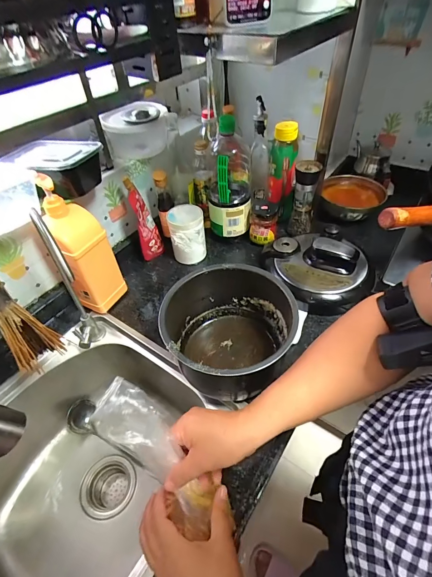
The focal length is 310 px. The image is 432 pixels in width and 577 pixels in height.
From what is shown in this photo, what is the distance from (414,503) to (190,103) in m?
0.998

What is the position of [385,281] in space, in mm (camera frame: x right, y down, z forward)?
(372, -16, 676)

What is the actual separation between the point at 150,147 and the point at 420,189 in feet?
2.625

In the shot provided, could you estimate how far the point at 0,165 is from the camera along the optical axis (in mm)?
562

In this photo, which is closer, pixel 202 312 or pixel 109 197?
pixel 202 312

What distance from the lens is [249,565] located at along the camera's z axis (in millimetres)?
962

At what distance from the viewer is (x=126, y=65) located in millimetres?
465

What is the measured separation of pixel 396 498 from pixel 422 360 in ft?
0.388

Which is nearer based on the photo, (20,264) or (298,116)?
(20,264)

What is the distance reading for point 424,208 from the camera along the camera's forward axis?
0.534 meters

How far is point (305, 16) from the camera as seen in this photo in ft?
1.659

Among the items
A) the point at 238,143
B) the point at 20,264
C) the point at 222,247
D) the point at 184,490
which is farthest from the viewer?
the point at 222,247

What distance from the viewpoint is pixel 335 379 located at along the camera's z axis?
12.81 inches

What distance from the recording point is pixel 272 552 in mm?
967

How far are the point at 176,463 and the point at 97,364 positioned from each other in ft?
1.341

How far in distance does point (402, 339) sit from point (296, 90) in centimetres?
65.7

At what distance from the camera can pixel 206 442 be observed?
0.330m

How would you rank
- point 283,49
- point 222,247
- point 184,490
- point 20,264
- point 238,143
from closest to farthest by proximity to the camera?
point 184,490 < point 283,49 < point 20,264 < point 238,143 < point 222,247

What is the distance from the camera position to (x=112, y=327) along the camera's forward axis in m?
0.658

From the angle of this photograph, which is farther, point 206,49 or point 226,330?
point 226,330

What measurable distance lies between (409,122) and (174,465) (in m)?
1.051

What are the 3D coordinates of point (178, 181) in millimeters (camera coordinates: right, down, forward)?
(-97, -278, 799)

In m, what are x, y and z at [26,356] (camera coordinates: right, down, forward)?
(-0.269, 0.096, 0.438)
